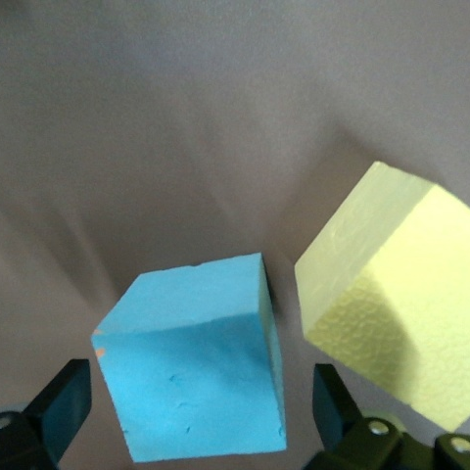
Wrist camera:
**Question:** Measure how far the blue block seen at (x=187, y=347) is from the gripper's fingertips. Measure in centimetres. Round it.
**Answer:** About 4cm from the blue block seen at (x=187, y=347).

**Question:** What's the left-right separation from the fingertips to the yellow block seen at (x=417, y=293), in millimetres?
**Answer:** Probably 67mm to the right.

